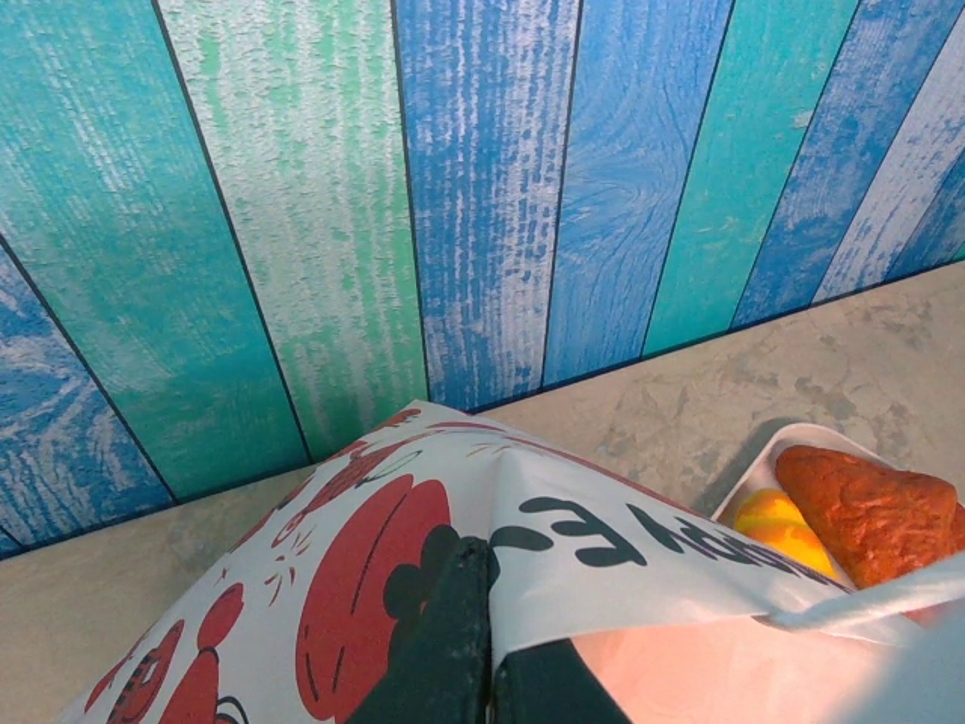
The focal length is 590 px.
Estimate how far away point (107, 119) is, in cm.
24.6
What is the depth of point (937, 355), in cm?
49.5
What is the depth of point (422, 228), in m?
0.34
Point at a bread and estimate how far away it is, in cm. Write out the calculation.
Location: (882, 521)
Opposite edges: (851, 577), (880, 466)
Apparent size = sqrt((880 - 851)^2 + (577 - 466)^2) = 115 px
Actual size ≈ 7.0 cm
Depth = focal length * actual size / apparent size = 590 * 7.0 / 115 = 35.9 cm
